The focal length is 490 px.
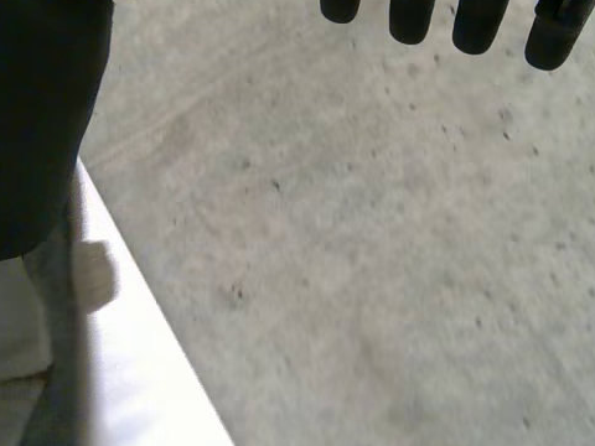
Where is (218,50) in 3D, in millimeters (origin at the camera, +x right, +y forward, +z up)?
(-87, 542, 191)

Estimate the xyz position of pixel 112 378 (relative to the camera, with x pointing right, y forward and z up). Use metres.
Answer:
(-0.171, 0.461, -0.144)

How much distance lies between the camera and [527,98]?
0.48 metres

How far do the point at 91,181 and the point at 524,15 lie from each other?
1.623 feet

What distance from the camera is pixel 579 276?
451 mm

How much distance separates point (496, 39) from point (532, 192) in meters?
0.17

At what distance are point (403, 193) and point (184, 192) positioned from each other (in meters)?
0.23

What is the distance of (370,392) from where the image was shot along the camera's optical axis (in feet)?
1.53

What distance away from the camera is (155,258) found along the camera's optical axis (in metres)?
0.52

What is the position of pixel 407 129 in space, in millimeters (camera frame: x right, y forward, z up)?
(113, 497, 96)

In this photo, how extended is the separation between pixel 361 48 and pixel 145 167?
0.27 m

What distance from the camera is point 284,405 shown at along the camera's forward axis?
477 millimetres

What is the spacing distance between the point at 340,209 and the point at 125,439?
0.29 meters

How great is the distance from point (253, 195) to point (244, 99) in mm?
106

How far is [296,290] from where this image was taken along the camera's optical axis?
49.1 centimetres

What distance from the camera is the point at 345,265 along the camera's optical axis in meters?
0.49

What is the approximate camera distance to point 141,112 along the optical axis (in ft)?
1.79

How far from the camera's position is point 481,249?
18.43 inches
